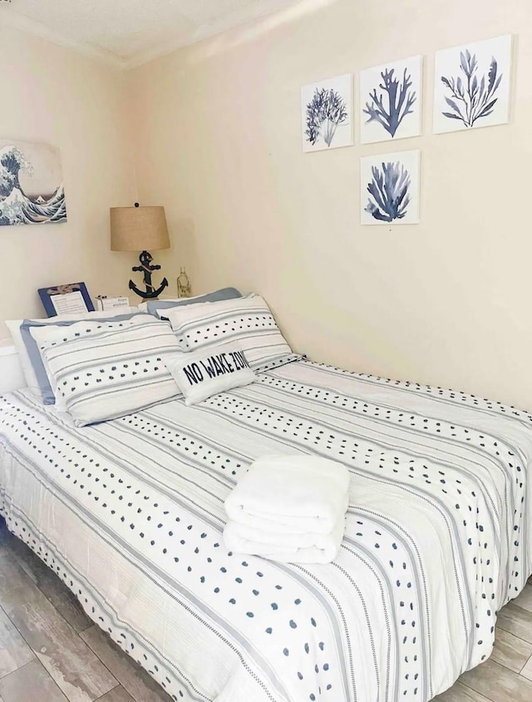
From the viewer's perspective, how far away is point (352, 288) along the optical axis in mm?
2420

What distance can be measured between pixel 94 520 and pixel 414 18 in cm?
209

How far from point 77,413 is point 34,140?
5.13ft

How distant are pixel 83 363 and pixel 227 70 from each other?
5.42 feet

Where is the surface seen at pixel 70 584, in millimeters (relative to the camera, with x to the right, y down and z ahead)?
(-609, 726, 1606)

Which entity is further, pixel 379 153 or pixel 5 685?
pixel 379 153

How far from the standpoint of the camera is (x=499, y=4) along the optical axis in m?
1.75

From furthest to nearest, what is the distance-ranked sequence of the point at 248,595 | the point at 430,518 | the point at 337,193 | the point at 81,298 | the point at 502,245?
1. the point at 81,298
2. the point at 337,193
3. the point at 502,245
4. the point at 430,518
5. the point at 248,595

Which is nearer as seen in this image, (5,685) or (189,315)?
(5,685)

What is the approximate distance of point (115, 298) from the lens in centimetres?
295

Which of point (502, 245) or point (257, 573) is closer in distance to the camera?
point (257, 573)

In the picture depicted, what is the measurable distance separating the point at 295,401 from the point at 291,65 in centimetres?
153

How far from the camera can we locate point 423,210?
6.88 feet

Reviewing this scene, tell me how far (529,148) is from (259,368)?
1.44 m

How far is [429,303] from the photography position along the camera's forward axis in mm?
2172

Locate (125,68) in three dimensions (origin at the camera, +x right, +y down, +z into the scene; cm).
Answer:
(-82, -166, 303)

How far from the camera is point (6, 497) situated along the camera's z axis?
1982mm

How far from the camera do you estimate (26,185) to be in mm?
2631

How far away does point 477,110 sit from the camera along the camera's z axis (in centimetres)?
187

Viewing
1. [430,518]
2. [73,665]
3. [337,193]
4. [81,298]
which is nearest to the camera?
[430,518]

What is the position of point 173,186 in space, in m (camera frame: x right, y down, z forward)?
(-0.55, -0.97, 3.06)

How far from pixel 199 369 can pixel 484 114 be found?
4.80 ft

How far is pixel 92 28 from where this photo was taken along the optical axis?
260cm
